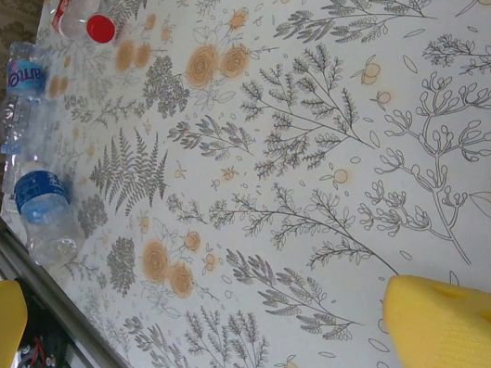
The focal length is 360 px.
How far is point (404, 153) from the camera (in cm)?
20.7
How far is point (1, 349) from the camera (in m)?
0.084
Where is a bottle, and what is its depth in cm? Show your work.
Pixel: (54, 237)
Edges: (22, 221), (68, 204)
Apparent size = sqrt((68 - 22)**2 + (221 - 204)**2) = 49 px
Actual size ~ 6.5 cm
Depth = focal length * actual size / apparent size = 360 * 6.5 / 49 = 47.8 cm
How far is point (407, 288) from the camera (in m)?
0.084
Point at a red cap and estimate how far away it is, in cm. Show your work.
Pixel: (99, 26)
Edges: (86, 29), (114, 29)
Apparent size = 114 - 86 = 28 px
Actual size ~ 3.3 cm
Depth = focal length * actual size / apparent size = 360 * 3.3 / 28 = 42.4 cm
